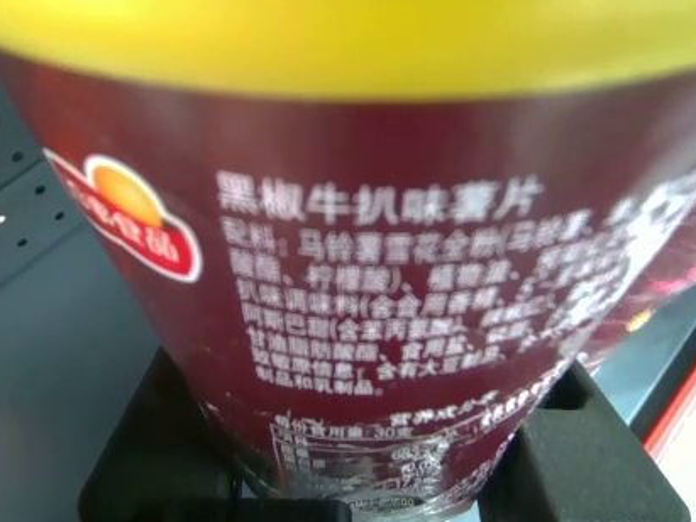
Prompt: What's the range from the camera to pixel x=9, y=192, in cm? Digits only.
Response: 26.3

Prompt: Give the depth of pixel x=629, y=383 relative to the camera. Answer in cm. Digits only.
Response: 28.2

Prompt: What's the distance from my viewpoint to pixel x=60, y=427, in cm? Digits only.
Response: 25.2

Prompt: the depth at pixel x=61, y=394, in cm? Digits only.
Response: 26.1

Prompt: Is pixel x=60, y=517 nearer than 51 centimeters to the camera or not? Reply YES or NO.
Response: YES

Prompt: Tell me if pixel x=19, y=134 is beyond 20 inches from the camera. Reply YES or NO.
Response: NO

